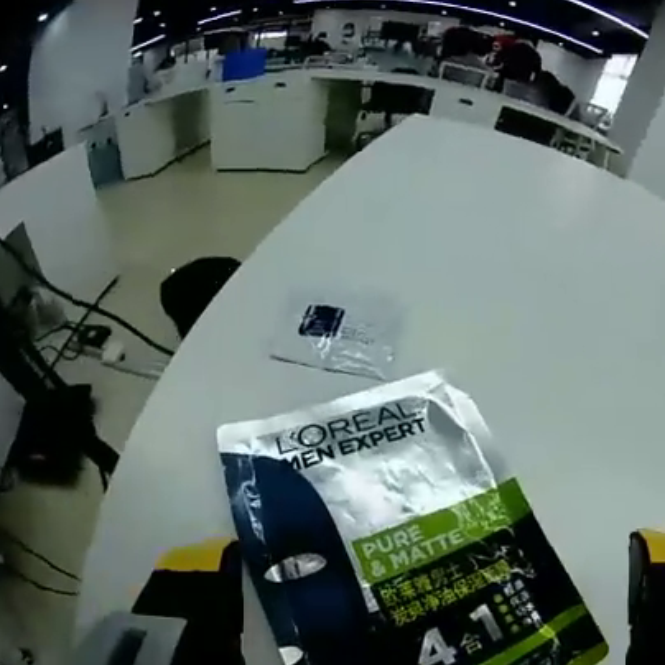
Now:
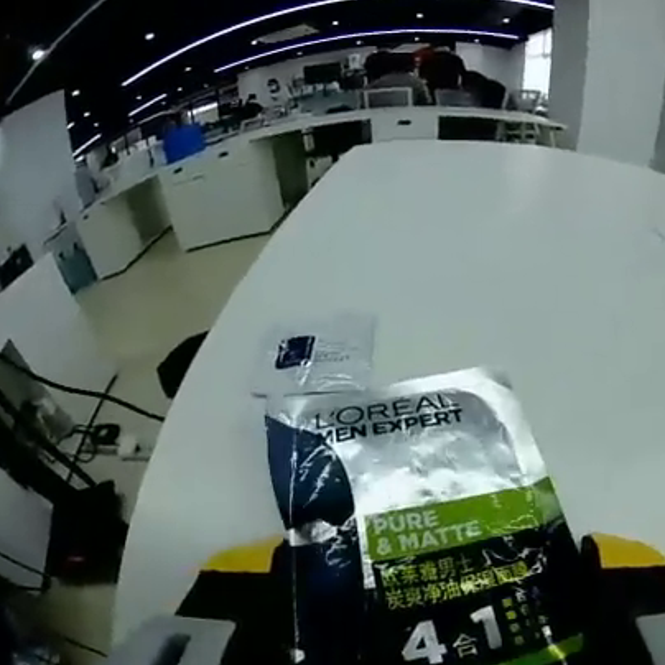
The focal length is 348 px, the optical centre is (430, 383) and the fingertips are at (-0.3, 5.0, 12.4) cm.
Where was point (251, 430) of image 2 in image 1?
[264, 393]
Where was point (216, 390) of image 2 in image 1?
[234, 343]
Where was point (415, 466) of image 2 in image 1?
[390, 483]
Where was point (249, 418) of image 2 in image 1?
[264, 380]
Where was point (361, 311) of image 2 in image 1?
[389, 292]
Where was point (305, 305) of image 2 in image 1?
[334, 271]
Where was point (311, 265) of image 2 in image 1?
[348, 234]
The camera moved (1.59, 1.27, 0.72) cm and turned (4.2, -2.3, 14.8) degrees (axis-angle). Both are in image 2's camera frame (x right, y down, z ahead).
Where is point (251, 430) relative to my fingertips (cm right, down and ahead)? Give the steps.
Same point in image 1: (264, 393)
Lens distortion: too large to triangulate
Depth by eye ≈ 15.2 cm
Right of the camera ≈ -8.7 cm
Down from the camera ≈ 2.3 cm
From the fingertips = (right, down, depth) - fingertips = (-8.7, 2.3, 15.2) - (-0.3, 5.0, 12.4) = (-8.4, -2.7, 2.8) cm
If I closed now, would that point be between the fingertips? no
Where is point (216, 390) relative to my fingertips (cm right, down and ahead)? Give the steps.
Same point in image 1: (234, 343)
Lens distortion: too large to triangulate
Depth by eye ≈ 17.0 cm
Right of the camera ≈ -12.1 cm
Down from the camera ≈ 0.4 cm
From the fingertips = (right, down, depth) - fingertips = (-12.1, 0.4, 17.0) - (-0.3, 5.0, 12.4) = (-11.8, -4.6, 4.6) cm
If I closed now, would that point be between the fingertips? no
